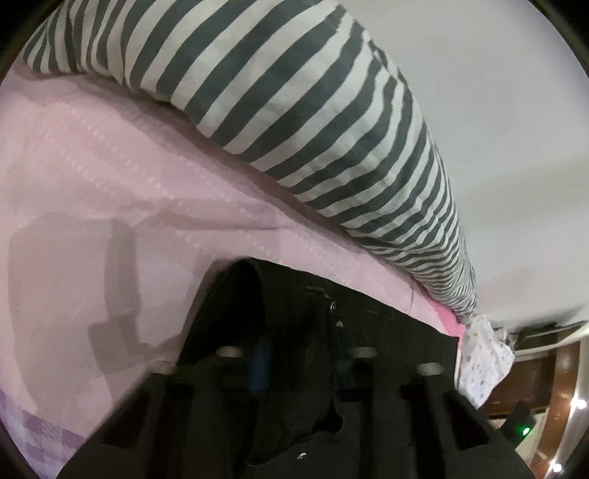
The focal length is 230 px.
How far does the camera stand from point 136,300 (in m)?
0.079

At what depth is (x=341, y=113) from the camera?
0.075m

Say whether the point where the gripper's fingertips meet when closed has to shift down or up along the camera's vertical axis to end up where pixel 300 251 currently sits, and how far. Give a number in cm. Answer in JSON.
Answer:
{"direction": "up", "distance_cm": 3.3}

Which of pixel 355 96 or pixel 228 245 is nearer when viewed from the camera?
pixel 355 96

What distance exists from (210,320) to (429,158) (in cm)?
14.0

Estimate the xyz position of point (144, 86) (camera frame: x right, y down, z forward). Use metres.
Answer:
(-0.064, -0.070, 0.062)

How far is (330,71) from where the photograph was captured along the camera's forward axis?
6.3cm

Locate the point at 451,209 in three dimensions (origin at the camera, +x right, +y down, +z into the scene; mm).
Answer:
(110, -28, 130)

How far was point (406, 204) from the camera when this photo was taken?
0.114 m

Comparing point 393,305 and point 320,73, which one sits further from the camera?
point 393,305

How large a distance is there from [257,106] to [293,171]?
0.038 m

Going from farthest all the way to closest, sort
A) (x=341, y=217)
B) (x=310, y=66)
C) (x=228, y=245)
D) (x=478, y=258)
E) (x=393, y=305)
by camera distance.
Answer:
(x=478, y=258), (x=393, y=305), (x=341, y=217), (x=228, y=245), (x=310, y=66)

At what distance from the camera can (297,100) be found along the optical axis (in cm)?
7.0

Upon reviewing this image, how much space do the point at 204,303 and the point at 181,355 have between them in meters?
0.028

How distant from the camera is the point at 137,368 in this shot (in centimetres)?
7.3

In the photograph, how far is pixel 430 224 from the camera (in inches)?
5.07

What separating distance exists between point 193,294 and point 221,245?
0.028 m

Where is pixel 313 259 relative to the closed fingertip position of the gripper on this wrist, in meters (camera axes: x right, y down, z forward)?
(0.012, -0.028, 0.015)

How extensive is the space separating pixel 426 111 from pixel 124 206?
1.025 ft

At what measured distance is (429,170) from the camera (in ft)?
0.341

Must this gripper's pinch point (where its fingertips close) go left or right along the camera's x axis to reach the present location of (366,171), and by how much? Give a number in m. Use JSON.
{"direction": "right", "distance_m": 0.034}

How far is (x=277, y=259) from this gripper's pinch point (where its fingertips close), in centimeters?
3.0

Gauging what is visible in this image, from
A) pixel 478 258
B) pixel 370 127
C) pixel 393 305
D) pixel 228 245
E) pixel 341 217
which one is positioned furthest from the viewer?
pixel 478 258

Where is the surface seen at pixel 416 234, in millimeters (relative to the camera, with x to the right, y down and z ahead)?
(81, -10, 134)

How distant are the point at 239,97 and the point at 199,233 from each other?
0.064 metres

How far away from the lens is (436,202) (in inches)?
4.64
